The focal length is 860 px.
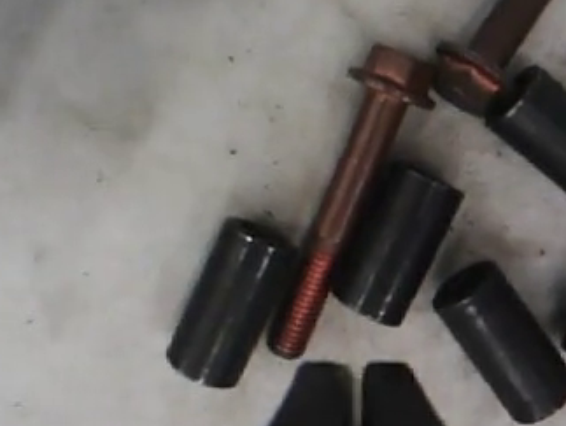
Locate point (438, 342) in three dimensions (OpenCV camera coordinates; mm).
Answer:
(37, 31, 206)

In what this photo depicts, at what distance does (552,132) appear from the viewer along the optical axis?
0.597 ft

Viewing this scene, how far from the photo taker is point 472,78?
17.9 centimetres

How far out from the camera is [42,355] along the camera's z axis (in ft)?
0.67

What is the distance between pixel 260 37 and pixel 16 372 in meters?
0.10

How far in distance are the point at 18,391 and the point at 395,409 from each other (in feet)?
0.43

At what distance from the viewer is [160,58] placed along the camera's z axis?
0.633 feet

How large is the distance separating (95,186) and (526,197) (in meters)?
0.10

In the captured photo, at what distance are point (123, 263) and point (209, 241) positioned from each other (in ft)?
0.07

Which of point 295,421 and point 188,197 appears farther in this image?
point 188,197

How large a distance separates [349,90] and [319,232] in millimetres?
33

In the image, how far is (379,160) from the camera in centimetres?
18.6

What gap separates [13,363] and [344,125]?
9.3cm

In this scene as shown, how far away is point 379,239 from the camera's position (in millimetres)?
186

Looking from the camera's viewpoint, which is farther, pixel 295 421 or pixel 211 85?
pixel 211 85

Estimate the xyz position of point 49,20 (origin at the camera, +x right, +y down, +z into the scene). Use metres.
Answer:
(-0.050, -0.042, 0.191)

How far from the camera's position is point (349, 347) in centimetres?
20.6

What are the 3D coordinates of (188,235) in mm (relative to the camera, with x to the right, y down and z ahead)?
(-22, 5, 200)

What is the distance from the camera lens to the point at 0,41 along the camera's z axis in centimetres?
19.2

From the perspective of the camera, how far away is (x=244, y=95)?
195 mm

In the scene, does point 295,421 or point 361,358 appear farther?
point 361,358
